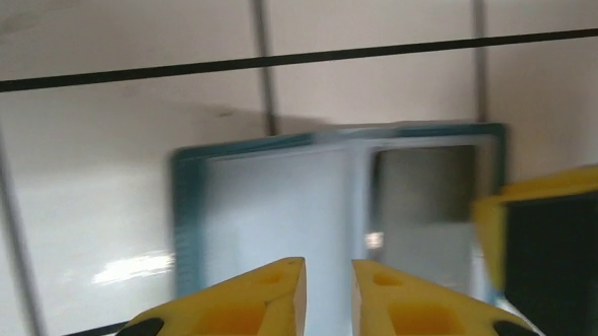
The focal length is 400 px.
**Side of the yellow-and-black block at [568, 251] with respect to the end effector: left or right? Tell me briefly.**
The answer is right.

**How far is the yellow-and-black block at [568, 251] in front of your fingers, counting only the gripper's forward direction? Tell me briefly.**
Roughly 1.0 inches ahead of the tips.

